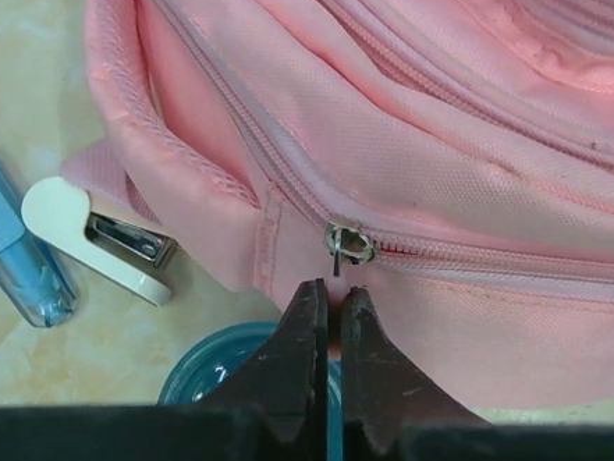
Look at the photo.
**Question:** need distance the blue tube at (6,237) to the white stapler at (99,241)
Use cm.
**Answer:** Around 4.1 cm, point to point.

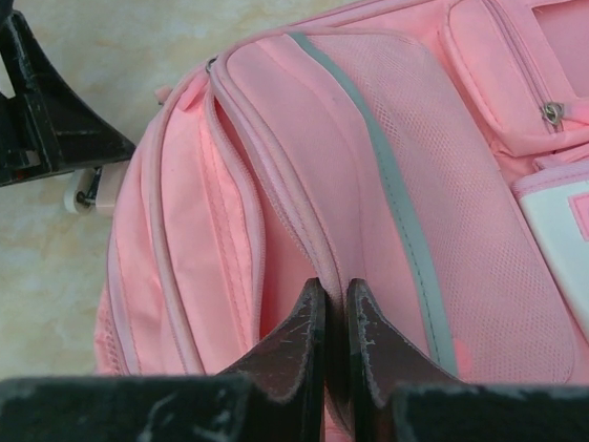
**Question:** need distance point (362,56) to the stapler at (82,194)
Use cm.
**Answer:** Around 26.5 cm, point to point.

